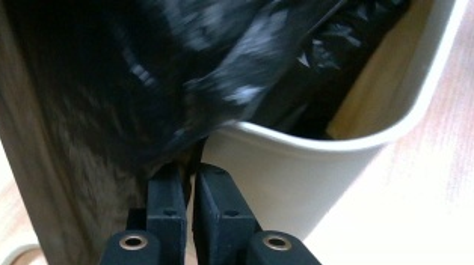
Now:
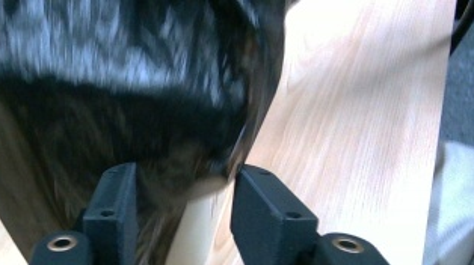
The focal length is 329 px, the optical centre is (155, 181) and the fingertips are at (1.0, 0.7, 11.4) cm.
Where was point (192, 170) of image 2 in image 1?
[381, 107]
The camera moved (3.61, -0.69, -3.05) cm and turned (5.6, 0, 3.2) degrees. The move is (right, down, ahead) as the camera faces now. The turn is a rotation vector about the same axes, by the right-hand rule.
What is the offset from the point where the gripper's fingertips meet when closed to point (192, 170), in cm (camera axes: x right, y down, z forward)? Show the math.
Same point in image 1: (381, 107)
Lens distortion: small
Corrected for the turn = (381, 107) rotated by (-5.6, 0, -3.2) degrees = (373, 128)
Parallax in x = 373 - 192 = 181 px
Pixels from centre = 373 - 155 = 218 px
Depth = (focal length * move right - pixels from centre * move ahead) / parallax = (329 * 3.61 - 218 * (-3.05)) / 181 = (1187.69 - (-664.9)) / 181 = 1852.59 / 181 = 10.2 cm
Right of the camera = (x - centre x) * depth / focal length = (192 - 155) * 10.2 / 329 = 1.1 cm
Down from the camera = (y - centre y) * depth / focal length = (170 - 181) * 10.2 / 329 = -0.3 cm
Offset = (right, down, depth) - fingertips = (1.1, -0.3, 10.2) - (1.0, 0.7, 11.4) = (0.1, -1.0, -1.2) cm
Between the fingers? maybe
